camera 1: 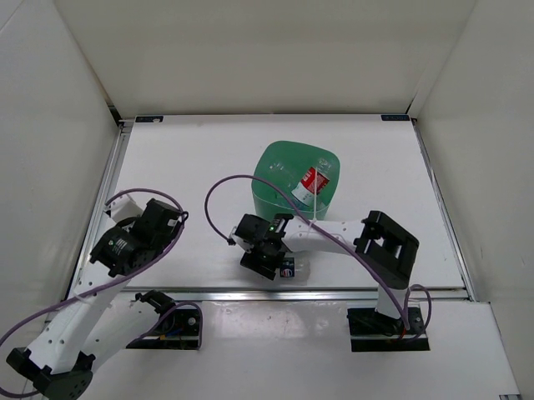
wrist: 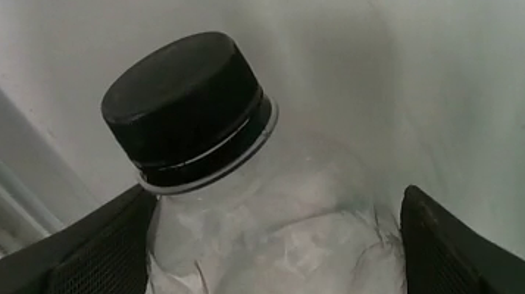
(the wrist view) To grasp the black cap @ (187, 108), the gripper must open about 28 mm.
